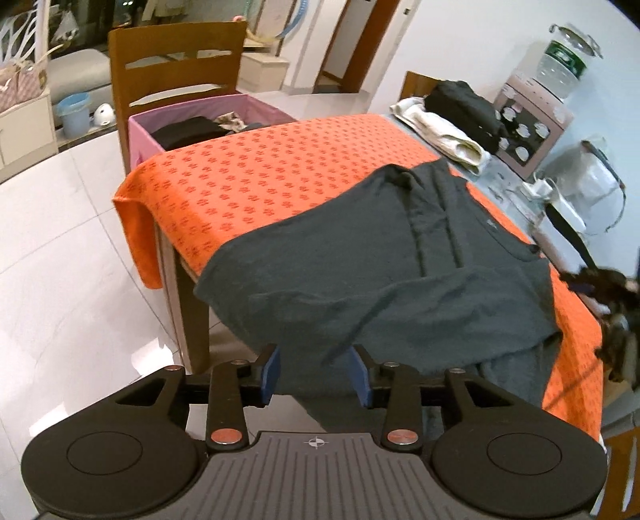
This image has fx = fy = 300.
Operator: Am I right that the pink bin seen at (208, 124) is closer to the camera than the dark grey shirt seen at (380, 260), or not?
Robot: no
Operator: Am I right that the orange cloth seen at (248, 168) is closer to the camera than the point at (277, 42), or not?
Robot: yes
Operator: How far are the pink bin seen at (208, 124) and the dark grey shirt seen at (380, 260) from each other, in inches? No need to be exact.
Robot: 25 in
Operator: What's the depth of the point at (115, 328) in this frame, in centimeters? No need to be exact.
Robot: 87 cm
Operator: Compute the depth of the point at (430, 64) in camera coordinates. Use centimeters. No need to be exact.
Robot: 103 cm
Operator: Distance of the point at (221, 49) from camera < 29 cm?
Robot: no
